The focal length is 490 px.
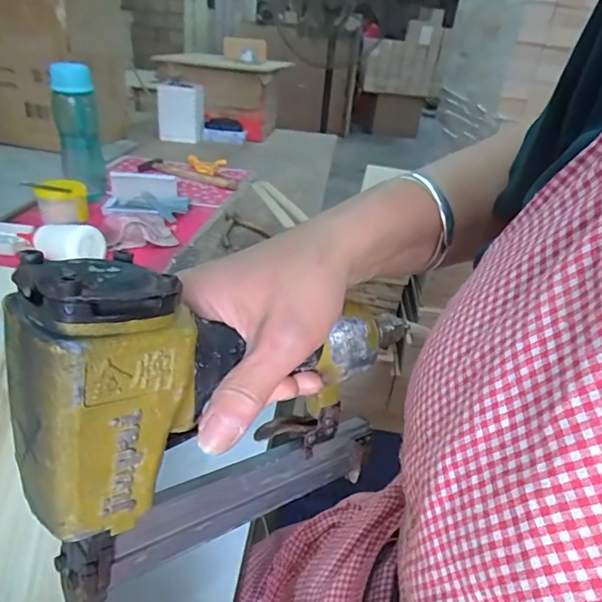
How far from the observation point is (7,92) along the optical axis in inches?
43.91

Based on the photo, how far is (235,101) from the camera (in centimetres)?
151.1

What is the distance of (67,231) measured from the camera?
70.4 centimetres

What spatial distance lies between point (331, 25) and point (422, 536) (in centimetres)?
274.3

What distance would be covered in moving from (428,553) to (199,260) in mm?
684

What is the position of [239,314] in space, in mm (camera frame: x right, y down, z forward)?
(-29, 6, 231)

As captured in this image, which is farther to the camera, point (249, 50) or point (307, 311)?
point (249, 50)

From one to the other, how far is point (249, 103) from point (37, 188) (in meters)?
0.855

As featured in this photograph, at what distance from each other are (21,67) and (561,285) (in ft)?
4.175

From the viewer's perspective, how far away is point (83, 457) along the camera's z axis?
174 mm

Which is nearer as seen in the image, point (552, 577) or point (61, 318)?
point (552, 577)

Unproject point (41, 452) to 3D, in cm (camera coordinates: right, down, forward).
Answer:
(-9.2, 5.4, 17.3)

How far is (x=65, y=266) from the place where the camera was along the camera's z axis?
0.178m

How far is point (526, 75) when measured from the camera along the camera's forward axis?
190.5cm

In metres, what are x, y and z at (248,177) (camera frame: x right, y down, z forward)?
(-0.124, -0.292, 1.182)

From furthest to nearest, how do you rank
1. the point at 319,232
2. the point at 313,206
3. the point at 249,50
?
the point at 249,50 → the point at 313,206 → the point at 319,232

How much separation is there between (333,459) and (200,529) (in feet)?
0.353

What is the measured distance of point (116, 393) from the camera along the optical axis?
17.5 cm

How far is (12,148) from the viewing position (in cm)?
117.4

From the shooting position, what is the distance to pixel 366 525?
1.204 feet

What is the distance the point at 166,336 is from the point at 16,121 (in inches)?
47.39

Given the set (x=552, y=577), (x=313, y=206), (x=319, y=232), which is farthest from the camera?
(x=313, y=206)

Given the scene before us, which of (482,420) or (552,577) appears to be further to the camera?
(482,420)
